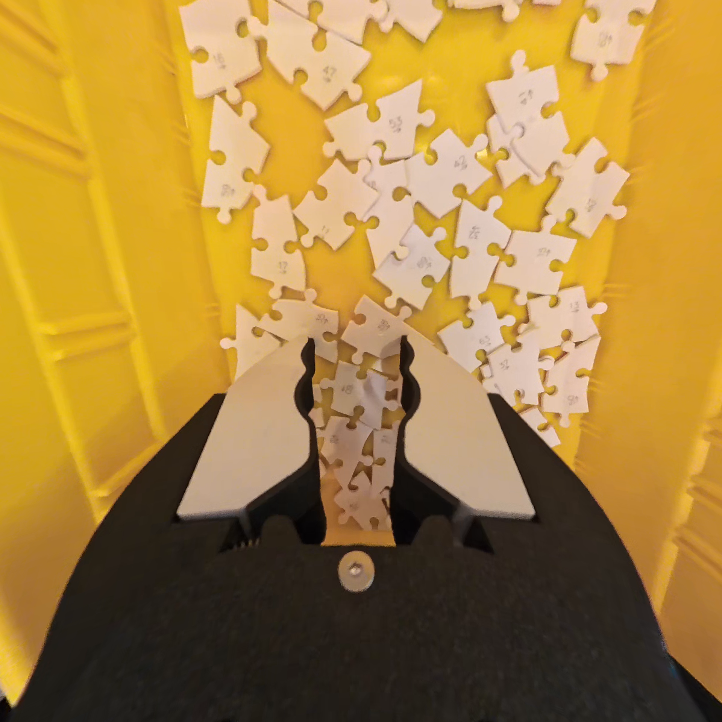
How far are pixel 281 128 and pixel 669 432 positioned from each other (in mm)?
196

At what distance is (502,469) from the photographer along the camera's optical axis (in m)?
0.070

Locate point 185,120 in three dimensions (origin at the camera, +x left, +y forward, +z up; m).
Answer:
(0.071, 0.122, 0.097)

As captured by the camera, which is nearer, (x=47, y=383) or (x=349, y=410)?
(x=47, y=383)

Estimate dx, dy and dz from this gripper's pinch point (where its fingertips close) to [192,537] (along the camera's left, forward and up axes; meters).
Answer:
(0.030, -0.086, -0.043)

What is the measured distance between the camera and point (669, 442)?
0.119 meters

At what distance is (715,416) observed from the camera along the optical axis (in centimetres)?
10.5

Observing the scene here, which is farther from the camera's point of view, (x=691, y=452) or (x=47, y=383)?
(x=691, y=452)

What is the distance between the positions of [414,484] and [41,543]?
0.089 m

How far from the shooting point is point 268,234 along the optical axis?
0.132 metres

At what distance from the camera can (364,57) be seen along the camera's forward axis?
0.376 ft

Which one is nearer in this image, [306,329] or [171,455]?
[171,455]

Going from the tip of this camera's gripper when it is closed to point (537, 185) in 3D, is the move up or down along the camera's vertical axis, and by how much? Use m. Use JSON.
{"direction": "up", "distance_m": 0.064}

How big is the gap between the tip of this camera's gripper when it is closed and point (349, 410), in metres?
0.037

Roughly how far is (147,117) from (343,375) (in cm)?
12.1

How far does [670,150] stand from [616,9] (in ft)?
0.185

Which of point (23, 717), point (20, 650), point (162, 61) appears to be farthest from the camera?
point (162, 61)

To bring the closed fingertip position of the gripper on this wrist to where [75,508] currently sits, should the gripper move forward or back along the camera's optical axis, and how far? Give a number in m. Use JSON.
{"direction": "back", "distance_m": 0.064}

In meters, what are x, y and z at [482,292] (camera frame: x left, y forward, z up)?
(-0.056, 0.140, 0.032)

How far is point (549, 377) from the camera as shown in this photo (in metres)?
0.151

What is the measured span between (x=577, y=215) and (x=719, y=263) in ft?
0.164

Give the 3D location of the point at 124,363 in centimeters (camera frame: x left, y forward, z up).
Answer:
(7.4, 9.4, -0.1)

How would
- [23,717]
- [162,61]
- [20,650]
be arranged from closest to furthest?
[23,717] → [20,650] → [162,61]

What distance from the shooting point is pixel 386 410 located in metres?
0.157

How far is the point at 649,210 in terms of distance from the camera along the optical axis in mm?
120

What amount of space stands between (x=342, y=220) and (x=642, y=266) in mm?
126

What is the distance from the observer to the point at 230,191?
127 millimetres
